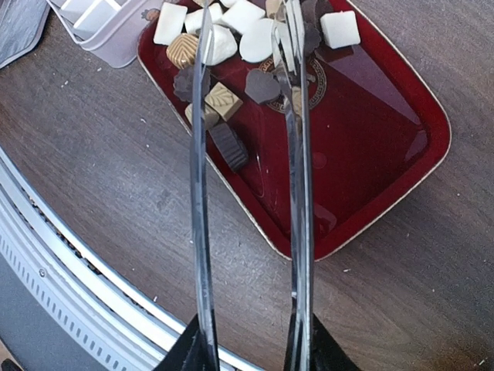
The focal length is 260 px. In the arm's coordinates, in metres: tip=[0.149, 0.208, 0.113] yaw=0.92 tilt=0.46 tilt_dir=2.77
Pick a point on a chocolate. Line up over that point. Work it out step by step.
Chocolate: at (261, 85)
Where the gripper would land: (273, 258)
Gap right in the picture ≈ -0.005 m
Gap up in the picture ≈ 0.127 m
Picture right, in the arm's axes = (cos(yaw), sin(yaw)) = (cos(0.92), sin(0.92)) = (0.606, 0.796)
Picture up, in the arm's axes = (-sin(yaw), cos(yaw)) = (-0.796, 0.606)
Move = gap right × picture right + gap up × picture up = -0.005 × (0.606, 0.796) + 0.127 × (-0.796, 0.606) = (-0.104, 0.073) m
Goal = tip + move = (0.149, 0.208) + (-0.104, 0.073) = (0.045, 0.281) m
Length of the move = √((-0.104)² + 0.073²) = 0.127 m
Lined up before the move (within 0.02 m)? 0.127 ≥ 0.02, so no
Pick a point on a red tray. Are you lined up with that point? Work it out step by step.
Red tray: at (381, 129)
Where the gripper would land: (273, 258)
Gap right in the picture ≈ 0.088 m
Gap up in the picture ≈ 0.097 m
Picture right, in the arm's axes = (cos(yaw), sin(yaw)) = (cos(0.92), sin(0.92)) = (0.606, 0.796)
Picture up, in the arm's axes = (-sin(yaw), cos(yaw)) = (-0.796, 0.606)
Move = gap right × picture right + gap up × picture up = 0.088 × (0.606, 0.796) + 0.097 × (-0.796, 0.606) = (-0.024, 0.129) m
Goal = tip + move = (0.149, 0.208) + (-0.024, 0.129) = (0.125, 0.337) m
Length of the move = √((-0.024)² + 0.129²) = 0.131 m
Lined up (within 0.02 m)? 0.131 ≥ 0.02, so no
